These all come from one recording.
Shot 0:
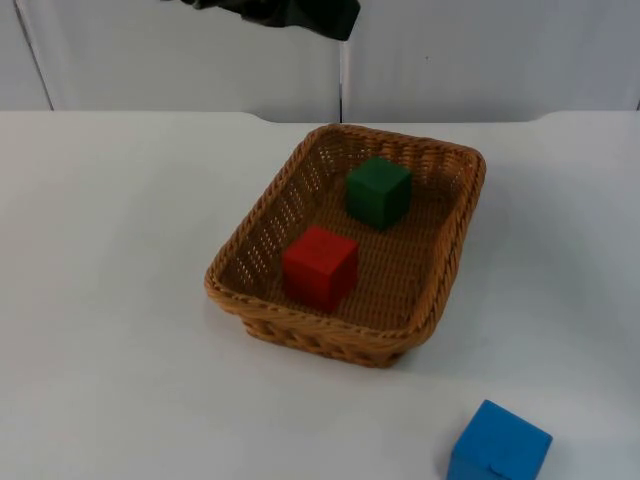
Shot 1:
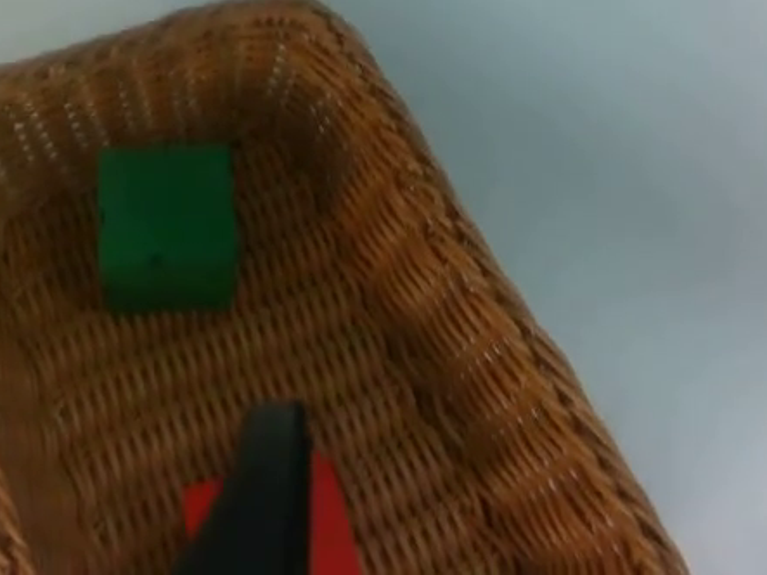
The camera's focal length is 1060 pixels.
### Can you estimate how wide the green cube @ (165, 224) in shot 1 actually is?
roughly 50 mm

